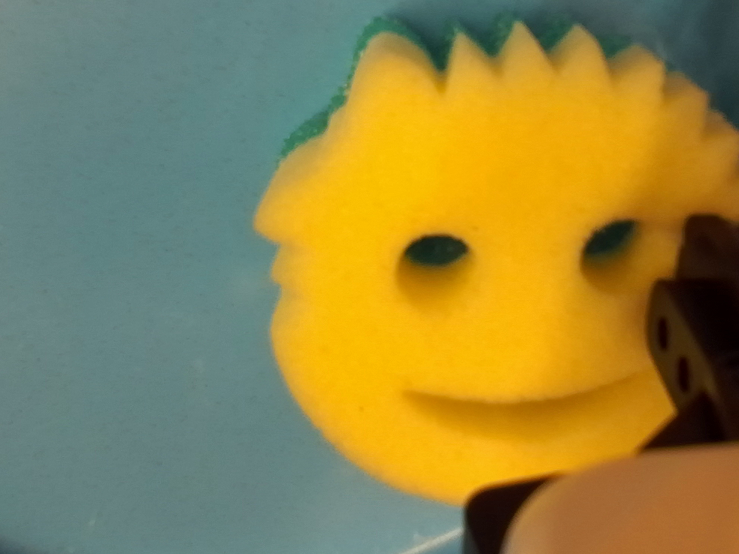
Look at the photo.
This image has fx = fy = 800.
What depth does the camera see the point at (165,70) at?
166 millimeters

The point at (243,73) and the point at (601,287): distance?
85 millimeters

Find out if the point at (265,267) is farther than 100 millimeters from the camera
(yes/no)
Yes

